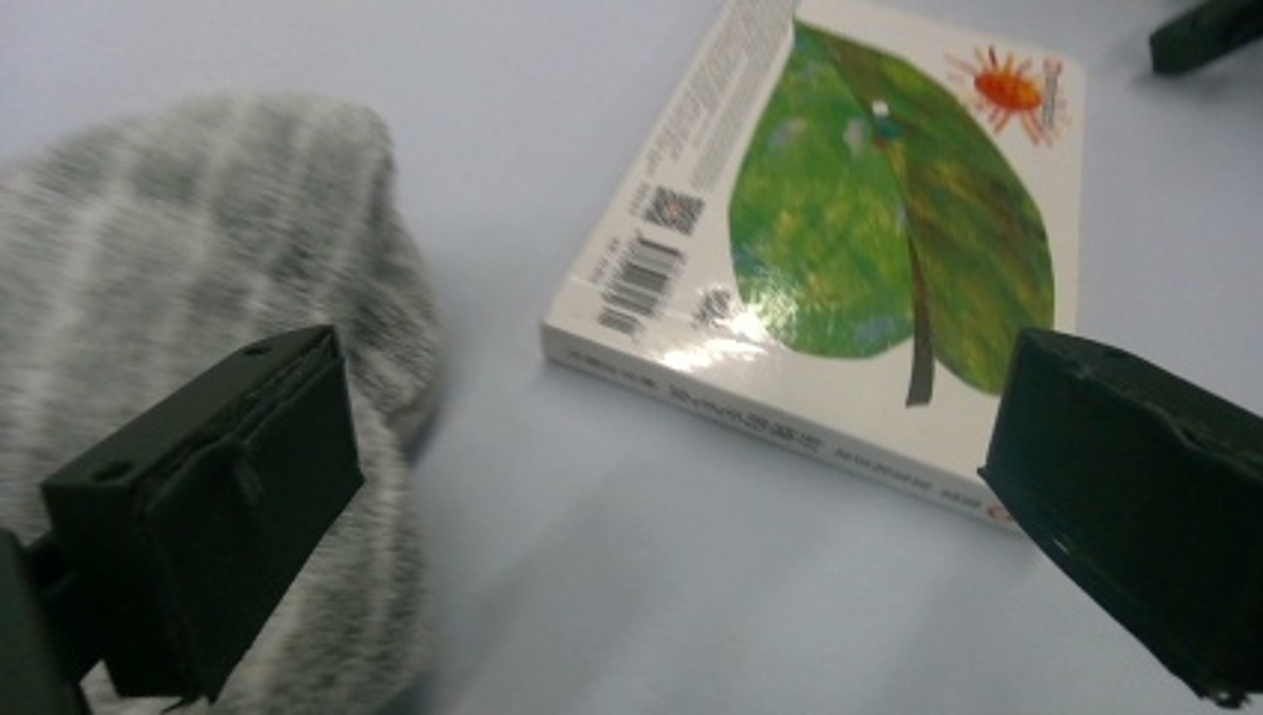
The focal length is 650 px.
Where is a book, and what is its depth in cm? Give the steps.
Location: (829, 248)
Edge pixels: (641, 152), (1076, 306)
Size in pixels = √((1076 − 641)² + (306 − 152)²) = 461 px
True size ≈ 12.8 cm
Depth = focal length × true size / size in pixels = 650 × 12.8 / 461 = 18.0 cm
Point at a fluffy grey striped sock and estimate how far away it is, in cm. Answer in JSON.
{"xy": [204, 233], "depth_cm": 12.0}
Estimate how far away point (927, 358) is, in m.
0.163
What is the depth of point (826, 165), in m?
0.194
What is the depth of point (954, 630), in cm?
14.5
